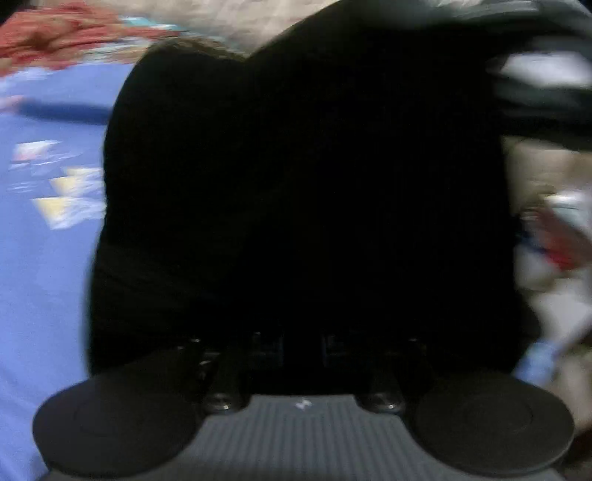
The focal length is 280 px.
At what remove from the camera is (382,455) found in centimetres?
4.2

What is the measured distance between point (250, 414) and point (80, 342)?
0.160m

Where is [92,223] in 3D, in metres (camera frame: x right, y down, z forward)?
(-0.203, -0.028, 0.207)

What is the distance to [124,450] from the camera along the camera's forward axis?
1.50 inches

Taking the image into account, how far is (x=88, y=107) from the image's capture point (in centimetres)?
31.3

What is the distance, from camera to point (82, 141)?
0.957ft

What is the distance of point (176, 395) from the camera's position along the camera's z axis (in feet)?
0.204

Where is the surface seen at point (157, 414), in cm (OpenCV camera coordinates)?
(-3.6, 4.0, 5.3)

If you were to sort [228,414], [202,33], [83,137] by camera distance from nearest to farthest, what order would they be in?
[228,414] < [83,137] < [202,33]

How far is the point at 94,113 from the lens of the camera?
0.324 m

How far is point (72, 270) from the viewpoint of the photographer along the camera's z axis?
0.166m

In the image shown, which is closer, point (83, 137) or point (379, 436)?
point (379, 436)

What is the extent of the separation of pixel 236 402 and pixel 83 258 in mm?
208

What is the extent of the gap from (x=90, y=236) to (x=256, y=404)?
0.233m

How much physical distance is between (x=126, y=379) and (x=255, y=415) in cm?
4.2

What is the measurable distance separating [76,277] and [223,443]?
0.666 ft

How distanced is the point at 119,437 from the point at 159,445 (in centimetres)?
1.0

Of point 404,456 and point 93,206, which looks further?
point 93,206

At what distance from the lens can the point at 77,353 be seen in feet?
0.418

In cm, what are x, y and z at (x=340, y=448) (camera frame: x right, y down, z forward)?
(0.7, 3.9, 4.5)

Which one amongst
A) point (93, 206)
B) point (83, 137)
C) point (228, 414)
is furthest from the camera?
point (83, 137)

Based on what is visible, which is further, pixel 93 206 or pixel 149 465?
pixel 93 206

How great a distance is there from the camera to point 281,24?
88.7 centimetres
